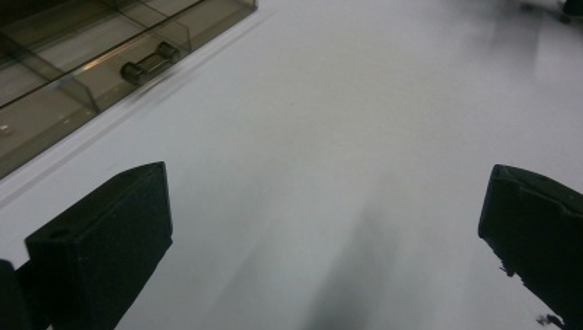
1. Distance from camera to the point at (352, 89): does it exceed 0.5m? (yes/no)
no
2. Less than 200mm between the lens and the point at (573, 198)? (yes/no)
yes
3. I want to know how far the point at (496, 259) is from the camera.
15.4cm
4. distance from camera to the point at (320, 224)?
15.1cm
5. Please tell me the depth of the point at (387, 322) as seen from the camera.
13.0cm
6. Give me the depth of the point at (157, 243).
7.9cm
